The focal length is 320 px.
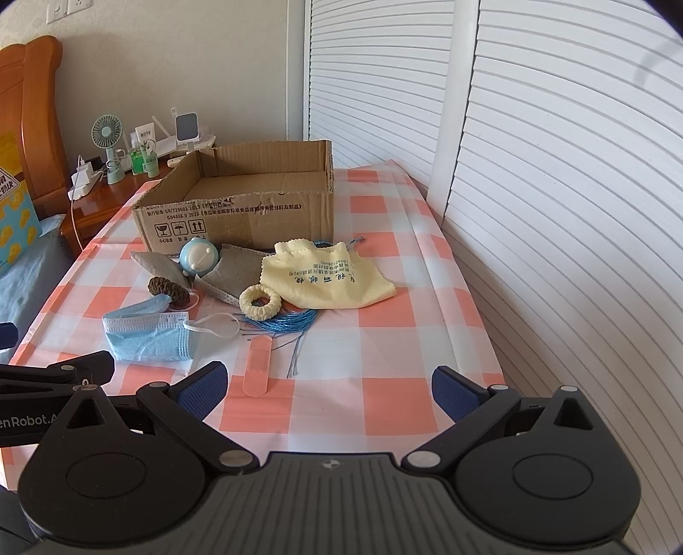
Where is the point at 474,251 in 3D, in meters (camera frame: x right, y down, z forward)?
(0.217, -0.062, 0.454)

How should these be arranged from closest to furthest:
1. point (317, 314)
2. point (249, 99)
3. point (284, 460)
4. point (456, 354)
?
point (284, 460) → point (456, 354) → point (317, 314) → point (249, 99)

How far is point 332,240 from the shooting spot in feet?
1.239

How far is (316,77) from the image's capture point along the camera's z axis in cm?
85.9

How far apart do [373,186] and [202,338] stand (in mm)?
385

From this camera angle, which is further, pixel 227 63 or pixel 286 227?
pixel 227 63

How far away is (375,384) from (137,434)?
0.210 metres

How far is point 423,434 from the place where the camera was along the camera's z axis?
21.1 cm

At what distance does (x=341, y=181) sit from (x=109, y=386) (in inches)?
18.57

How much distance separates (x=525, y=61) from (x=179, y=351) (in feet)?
1.592

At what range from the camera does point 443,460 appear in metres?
0.060

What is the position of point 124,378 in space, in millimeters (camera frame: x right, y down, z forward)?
(-193, 80, 242)

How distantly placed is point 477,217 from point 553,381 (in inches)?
10.28

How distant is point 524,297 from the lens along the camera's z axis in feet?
1.249

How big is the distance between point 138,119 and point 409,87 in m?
0.869

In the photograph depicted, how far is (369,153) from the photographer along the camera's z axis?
2.388ft

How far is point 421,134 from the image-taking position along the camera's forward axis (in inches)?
20.95

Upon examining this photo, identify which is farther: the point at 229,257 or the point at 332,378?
the point at 229,257

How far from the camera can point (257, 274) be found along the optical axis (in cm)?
34.4

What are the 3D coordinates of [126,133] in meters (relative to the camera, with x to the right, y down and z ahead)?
(-0.694, -0.536, 0.811)

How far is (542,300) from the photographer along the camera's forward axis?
0.351 meters

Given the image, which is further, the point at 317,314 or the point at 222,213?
the point at 222,213

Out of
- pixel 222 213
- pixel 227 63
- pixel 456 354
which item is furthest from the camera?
pixel 227 63
